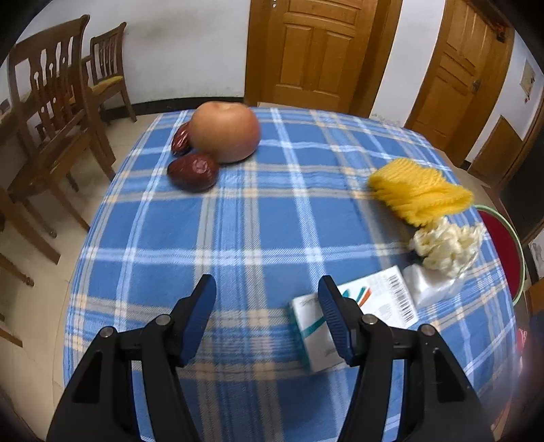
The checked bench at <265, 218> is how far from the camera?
18.0 centimetres
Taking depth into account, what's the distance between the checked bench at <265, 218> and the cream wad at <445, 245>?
14.5 centimetres
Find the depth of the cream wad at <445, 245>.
10.4 centimetres
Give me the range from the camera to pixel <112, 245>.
14.9 centimetres
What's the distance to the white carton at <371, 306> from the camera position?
11.9 centimetres
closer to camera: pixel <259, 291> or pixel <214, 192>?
Pixel <259, 291>
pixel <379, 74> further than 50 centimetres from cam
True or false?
True
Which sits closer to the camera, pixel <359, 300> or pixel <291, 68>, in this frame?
Pixel <359, 300>
